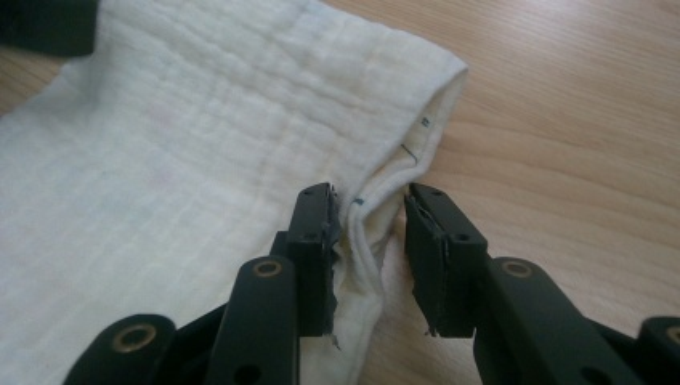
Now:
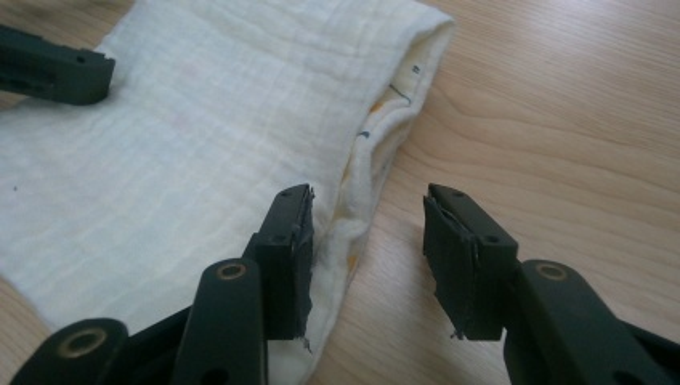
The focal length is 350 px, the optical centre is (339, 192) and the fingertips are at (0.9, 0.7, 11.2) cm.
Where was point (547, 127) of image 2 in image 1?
[504, 129]
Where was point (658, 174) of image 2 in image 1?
[610, 175]
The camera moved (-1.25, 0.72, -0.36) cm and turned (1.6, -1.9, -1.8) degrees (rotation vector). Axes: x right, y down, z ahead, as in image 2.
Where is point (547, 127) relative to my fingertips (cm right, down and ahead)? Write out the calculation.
In image 1: (504, 129)
Lens distortion: small
With the camera's turn undone = (504, 129) rotated by (-1.6, 1.9, 1.8) degrees = (519, 144)
Shift in x = 519 - 547 = -28 px
Pixels from centre = 519 - 339 = 180 px
Depth = (focal length * move right - pixels from centre * move ahead) / shift = (350 * (-1.25) - 180 * (-0.36)) / (-28) = (-437.5 - (-64.8)) / (-28) = -372.7 / (-28) = 13.3 cm
Right of the camera = (x - centre x) * depth / focal length = (547 - 339) * 13.3 / 350 = 7.9 cm
Down from the camera = (y - centre y) * depth / focal length = (127 - 192) * 13.3 / 350 = -2.5 cm
From the fingertips = (right, down, depth) - fingertips = (7.9, -2.5, 13.3) - (0.9, 0.7, 11.2) = (7.0, -3.2, 2.1) cm
Between the fingers? no
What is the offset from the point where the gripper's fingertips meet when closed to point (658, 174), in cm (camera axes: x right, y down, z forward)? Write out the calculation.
In image 1: (610, 175)
Lens distortion: small
With the camera's turn undone = (610, 175) rotated by (-1.6, 1.9, 1.8) degrees = (629, 193)
Shift in x = 629 - 658 = -29 px
Pixels from centre = 629 - 339 = 290 px
Depth = (focal length * move right - pixels from centre * move ahead) / shift = (350 * (-1.25) - 290 * (-0.36)) / (-29) = (-437.5 - (-104.4)) / (-29) = -333.1 / (-29) = 11.5 cm
Right of the camera = (x - centre x) * depth / focal length = (658 - 339) * 11.5 / 350 = 10.5 cm
Down from the camera = (y - centre y) * depth / focal length = (174 - 192) * 11.5 / 350 = -0.6 cm
From the fingertips = (right, down, depth) - fingertips = (10.5, -0.6, 11.5) - (0.9, 0.7, 11.2) = (9.6, -1.3, 0.3) cm
Between the fingers? no
